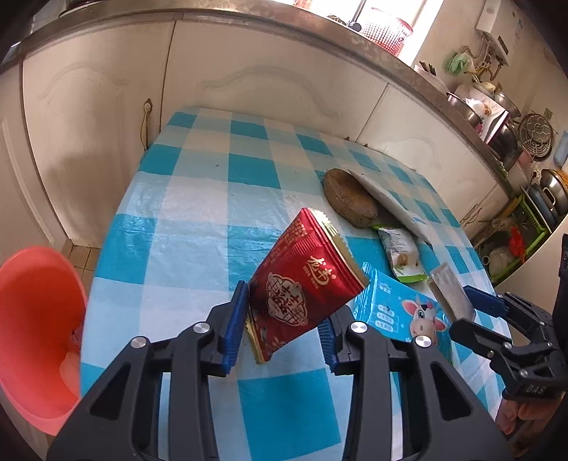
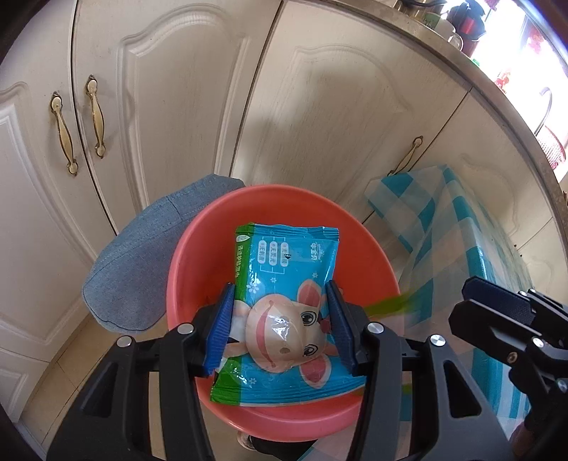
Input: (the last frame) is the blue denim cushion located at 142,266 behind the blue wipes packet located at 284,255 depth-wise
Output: Yes
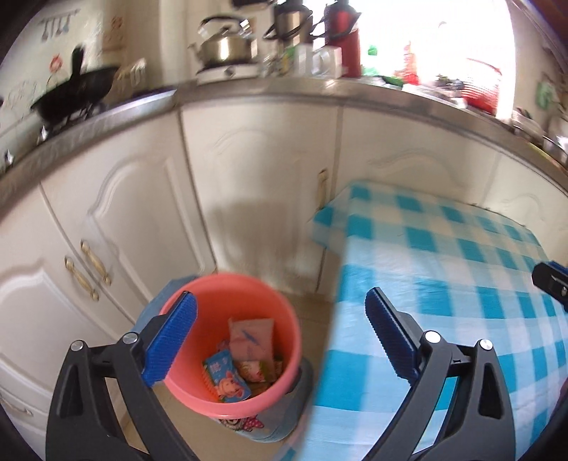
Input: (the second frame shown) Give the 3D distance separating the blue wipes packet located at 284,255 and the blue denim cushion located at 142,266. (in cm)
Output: 14.3
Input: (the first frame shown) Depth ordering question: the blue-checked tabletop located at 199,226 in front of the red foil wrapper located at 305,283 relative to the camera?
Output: No
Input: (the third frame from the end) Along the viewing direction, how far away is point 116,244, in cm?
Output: 12.2
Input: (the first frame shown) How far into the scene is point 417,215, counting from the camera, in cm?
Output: 31.6
